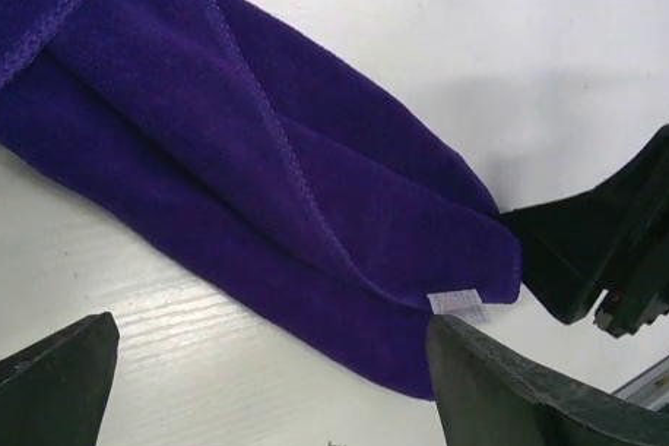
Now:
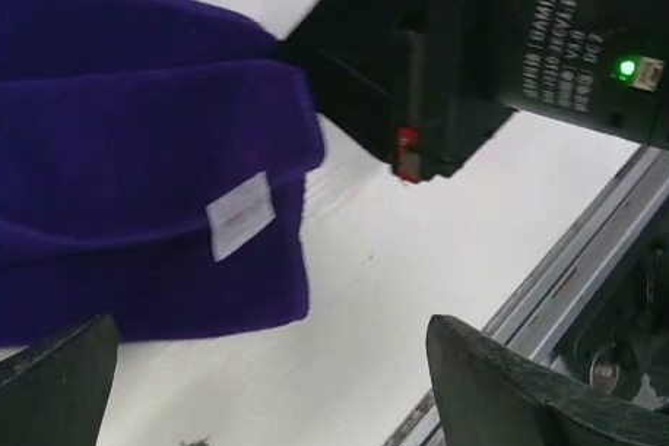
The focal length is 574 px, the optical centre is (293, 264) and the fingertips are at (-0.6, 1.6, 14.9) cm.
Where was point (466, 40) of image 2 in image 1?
out of view
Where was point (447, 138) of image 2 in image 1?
[642, 313]
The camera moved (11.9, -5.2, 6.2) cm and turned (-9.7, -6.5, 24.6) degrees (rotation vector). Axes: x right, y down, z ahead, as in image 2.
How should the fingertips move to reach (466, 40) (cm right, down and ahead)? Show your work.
Match in image 1: out of view, so can't triangulate
Estimated depth ≈ 14.5 cm
Right of the camera = (x - centre x) * depth / focal length = (466 - 293) * 14.5 / 574 = 4.4 cm
Down from the camera = (y - centre y) * depth / focal length = (40 - 264) * 14.5 / 574 = -5.7 cm
Offset = (right, down, depth) - fingertips = (4.4, -5.7, 14.5) - (-0.6, 1.6, 14.9) = (5.0, -7.3, -0.4) cm
Between the fingers? no
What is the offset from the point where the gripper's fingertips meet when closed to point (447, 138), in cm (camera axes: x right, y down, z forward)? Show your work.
Match in image 1: (642, 313)
Lens distortion: small
Without the rotation = (642, 313) rotated by (9.7, 6.5, -24.6) degrees = (712, 38)
Parallax in x = 712 - 447 = 265 px
Pixels from centre = 712 - 293 = 419 px
Depth = (focal length * move right - pixels from centre * move ahead) / parallax = (574 * 11.9 - 419 * 6.2) / 265 = (6830.6 - 2597.8) / 265 = 4232.8 / 265 = 16.0 cm
Right of the camera = (x - centre x) * depth / focal length = (447 - 293) * 16.0 / 574 = 4.3 cm
Down from the camera = (y - centre y) * depth / focal length = (138 - 264) * 16.0 / 574 = -3.5 cm
Offset = (right, down, depth) - fingertips = (4.3, -3.5, 16.0) - (-0.6, 1.6, 14.9) = (4.9, -5.1, 1.1) cm
Between the fingers? no
